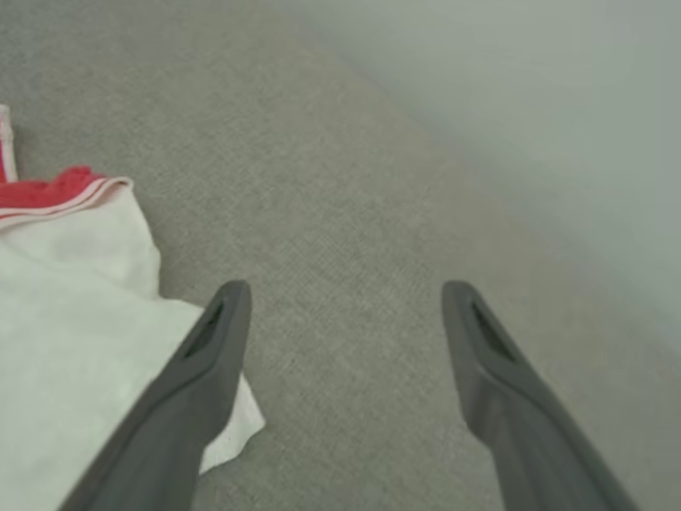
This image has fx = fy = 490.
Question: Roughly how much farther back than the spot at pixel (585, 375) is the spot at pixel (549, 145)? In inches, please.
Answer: ~6.8 inches

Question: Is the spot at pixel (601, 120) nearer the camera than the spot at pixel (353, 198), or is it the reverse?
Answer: the spot at pixel (353, 198)

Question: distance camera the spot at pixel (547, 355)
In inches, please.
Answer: ~10.7 inches

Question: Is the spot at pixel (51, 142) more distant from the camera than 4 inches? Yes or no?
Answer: yes

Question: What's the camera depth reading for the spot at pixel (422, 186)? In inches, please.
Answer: ~11.9 inches

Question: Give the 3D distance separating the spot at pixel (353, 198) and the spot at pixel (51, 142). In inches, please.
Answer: ~6.0 inches

